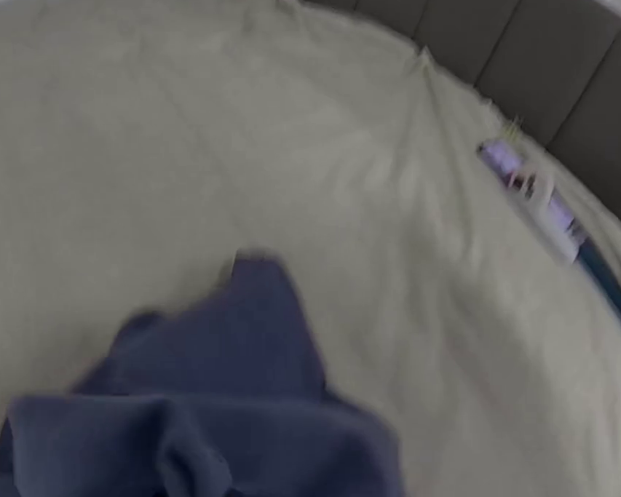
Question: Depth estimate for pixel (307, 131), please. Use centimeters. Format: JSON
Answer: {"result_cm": 43.5}

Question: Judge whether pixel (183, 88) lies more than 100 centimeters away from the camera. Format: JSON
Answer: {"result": false}

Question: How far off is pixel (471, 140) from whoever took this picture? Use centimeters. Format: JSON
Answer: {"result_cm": 56.8}

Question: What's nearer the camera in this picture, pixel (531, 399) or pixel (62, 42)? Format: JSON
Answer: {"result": "pixel (531, 399)"}

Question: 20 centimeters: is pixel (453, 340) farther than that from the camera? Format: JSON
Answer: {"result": true}

